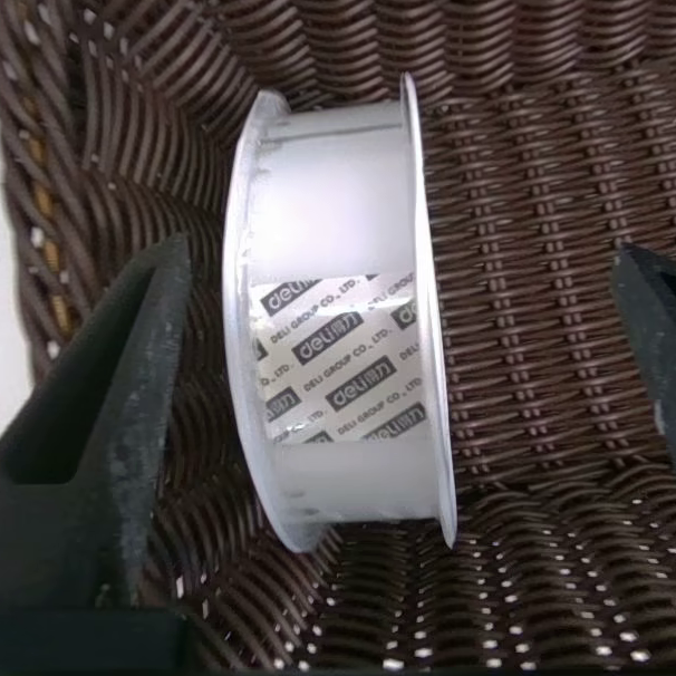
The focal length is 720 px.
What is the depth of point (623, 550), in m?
0.186
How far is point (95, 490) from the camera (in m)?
0.077
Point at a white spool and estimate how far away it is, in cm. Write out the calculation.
Position in the image: (331, 346)
Opposite edges: (226, 328), (436, 309)
Size in pixels = sqrt((436 - 226)**2 + (328 - 309)**2) = 211 px
Real size ~ 3.8 cm
Depth = focal length * real size / size in pixels = 720 * 3.8 / 211 = 13.0 cm
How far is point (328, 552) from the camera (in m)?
0.204
